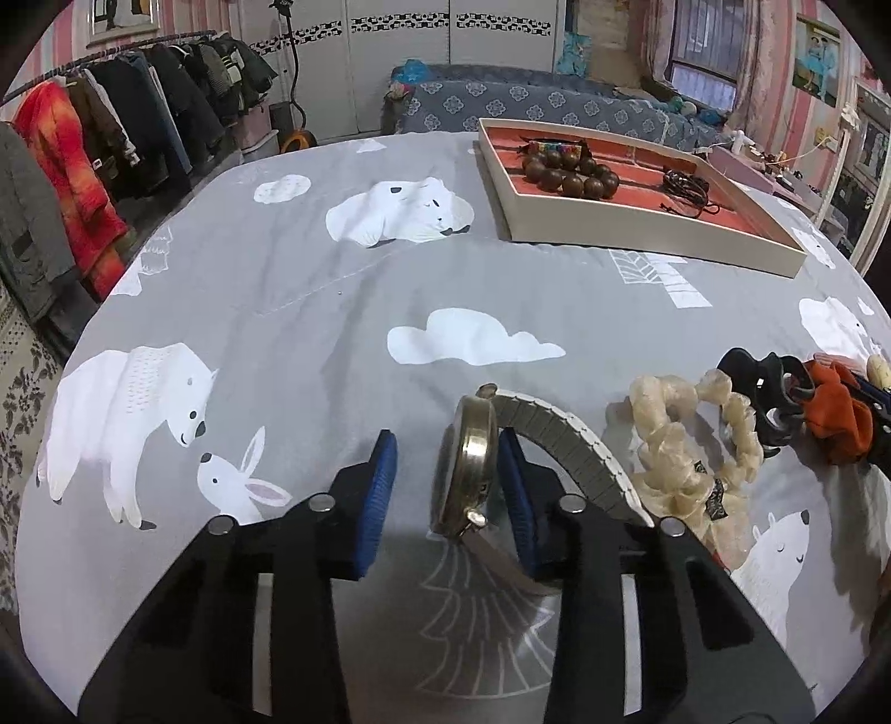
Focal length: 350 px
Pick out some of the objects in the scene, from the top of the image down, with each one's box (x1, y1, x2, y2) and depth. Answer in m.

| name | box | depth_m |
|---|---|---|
| blue patterned sofa | [396, 78, 729, 151] | 1.146 |
| black cord | [660, 169, 721, 219] | 0.293 |
| beige scrunchie | [629, 369, 763, 570] | 0.090 |
| silver wristwatch | [432, 384, 654, 595] | 0.090 |

